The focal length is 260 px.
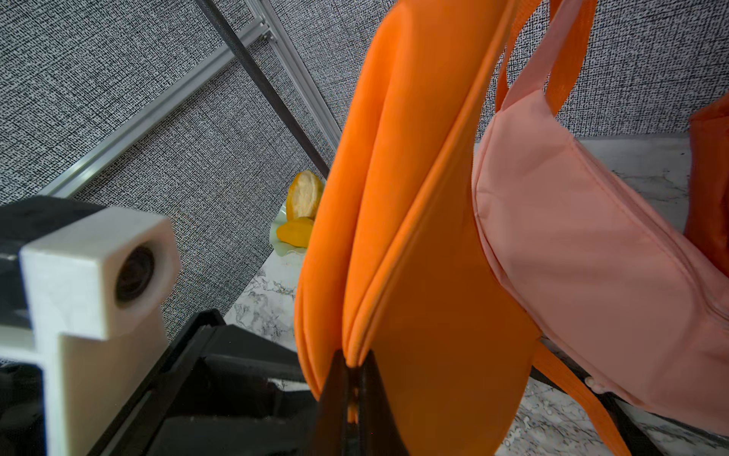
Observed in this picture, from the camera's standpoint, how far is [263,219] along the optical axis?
2.473ft

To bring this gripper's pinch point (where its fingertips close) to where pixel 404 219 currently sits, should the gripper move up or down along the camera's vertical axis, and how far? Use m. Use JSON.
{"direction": "up", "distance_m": 0.051}

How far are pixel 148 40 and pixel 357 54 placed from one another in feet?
1.421

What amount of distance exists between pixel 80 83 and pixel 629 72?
910mm

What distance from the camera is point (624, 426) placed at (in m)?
0.244

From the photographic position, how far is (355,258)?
0.073 m

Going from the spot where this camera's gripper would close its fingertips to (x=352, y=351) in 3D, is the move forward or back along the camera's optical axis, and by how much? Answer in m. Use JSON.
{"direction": "back", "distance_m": 0.020}

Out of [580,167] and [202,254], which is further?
[202,254]

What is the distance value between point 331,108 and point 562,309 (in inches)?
29.44

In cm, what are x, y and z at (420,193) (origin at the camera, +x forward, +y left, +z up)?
(6.7, -1.7, 0.7)

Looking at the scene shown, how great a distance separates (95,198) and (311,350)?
64.4cm

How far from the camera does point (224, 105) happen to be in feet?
2.066

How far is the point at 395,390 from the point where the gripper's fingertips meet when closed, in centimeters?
1.9

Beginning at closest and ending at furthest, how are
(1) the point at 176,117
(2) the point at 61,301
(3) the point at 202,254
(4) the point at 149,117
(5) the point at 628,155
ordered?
(2) the point at 61,301
(5) the point at 628,155
(4) the point at 149,117
(1) the point at 176,117
(3) the point at 202,254

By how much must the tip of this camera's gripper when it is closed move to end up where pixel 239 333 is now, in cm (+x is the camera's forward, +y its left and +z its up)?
(2.8, 5.7, 0.0)

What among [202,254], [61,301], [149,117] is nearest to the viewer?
[61,301]

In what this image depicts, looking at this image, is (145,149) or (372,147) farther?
(145,149)

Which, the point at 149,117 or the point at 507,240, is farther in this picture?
the point at 149,117

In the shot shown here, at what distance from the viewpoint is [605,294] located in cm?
21.7

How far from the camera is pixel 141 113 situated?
50.5 cm

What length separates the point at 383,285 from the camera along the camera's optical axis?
0.070 meters

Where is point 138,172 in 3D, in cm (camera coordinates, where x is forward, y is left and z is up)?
(53.0, 45.1, 9.5)

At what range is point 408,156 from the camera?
2.61 inches

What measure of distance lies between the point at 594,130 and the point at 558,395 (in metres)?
0.438

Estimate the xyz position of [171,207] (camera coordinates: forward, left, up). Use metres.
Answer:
(0.583, 0.421, 0.030)

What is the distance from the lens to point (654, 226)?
194 millimetres

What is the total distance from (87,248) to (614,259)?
31.8 cm
